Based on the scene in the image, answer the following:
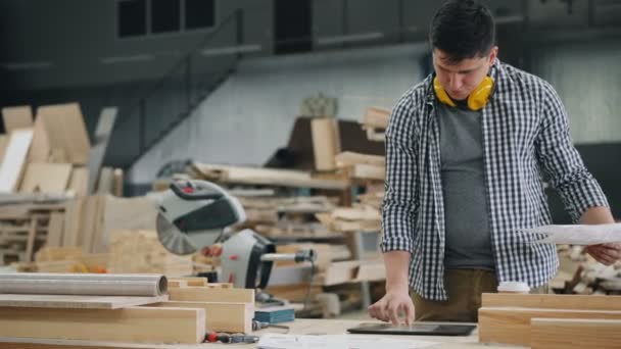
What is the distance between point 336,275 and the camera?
22.7 ft

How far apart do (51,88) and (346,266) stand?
9917 mm

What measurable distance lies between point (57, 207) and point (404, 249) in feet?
20.1

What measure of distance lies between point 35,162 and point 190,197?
733 cm

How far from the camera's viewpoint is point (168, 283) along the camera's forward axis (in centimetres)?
242

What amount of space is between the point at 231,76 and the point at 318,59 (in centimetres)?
161

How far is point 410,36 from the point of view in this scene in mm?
11922

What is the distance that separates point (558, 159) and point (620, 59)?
687 cm

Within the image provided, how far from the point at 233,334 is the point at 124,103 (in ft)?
42.4

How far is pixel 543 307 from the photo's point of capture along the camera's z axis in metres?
2.13

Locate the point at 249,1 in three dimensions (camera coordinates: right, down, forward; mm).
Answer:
(-992, -2825, 13984)

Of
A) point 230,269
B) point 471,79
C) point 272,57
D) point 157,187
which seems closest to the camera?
point 471,79

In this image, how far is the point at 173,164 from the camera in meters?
13.0

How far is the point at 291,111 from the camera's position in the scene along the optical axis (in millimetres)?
12227

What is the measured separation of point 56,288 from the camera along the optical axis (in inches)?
92.7

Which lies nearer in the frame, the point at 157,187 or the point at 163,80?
the point at 157,187

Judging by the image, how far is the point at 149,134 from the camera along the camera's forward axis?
1426 cm

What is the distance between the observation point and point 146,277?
2312mm

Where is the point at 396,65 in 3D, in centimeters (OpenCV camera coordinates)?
(116, -146, 1150)

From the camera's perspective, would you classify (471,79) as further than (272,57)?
No

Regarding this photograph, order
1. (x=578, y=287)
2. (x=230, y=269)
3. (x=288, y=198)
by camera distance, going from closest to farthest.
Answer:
(x=230, y=269) < (x=578, y=287) < (x=288, y=198)

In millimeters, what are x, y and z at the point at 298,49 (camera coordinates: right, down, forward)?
(-174, -1855, 12703)
